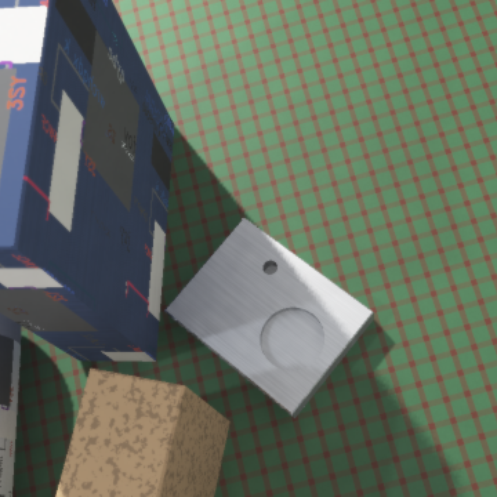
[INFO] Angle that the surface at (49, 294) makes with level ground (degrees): 90
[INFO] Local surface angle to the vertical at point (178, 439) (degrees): 1
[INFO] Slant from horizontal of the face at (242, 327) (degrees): 0
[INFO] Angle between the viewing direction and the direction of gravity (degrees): 21
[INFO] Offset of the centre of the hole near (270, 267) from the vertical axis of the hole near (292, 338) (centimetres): 3
